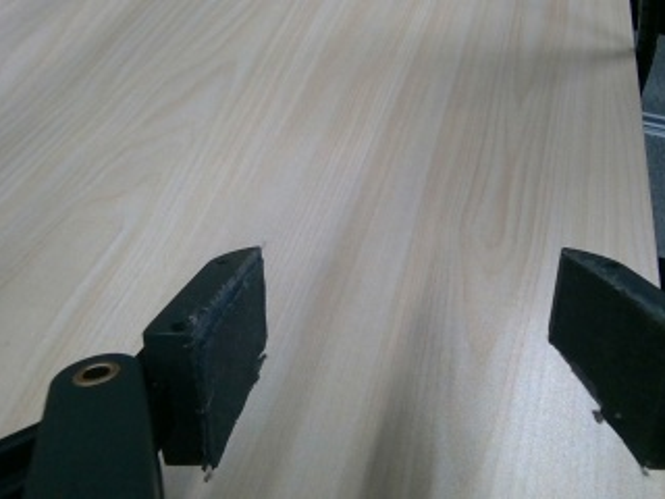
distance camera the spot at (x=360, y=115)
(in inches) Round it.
About 10 inches.
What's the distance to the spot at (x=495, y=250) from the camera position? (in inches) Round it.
The spot at (x=495, y=250) sits about 7 inches away.
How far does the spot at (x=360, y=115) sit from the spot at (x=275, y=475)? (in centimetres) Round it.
~18 centimetres
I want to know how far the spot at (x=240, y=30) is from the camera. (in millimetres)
Somewhere near 297 millimetres.
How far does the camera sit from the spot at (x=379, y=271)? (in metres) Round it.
I'd estimate 0.19 metres.
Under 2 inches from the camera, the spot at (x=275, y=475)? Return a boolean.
False
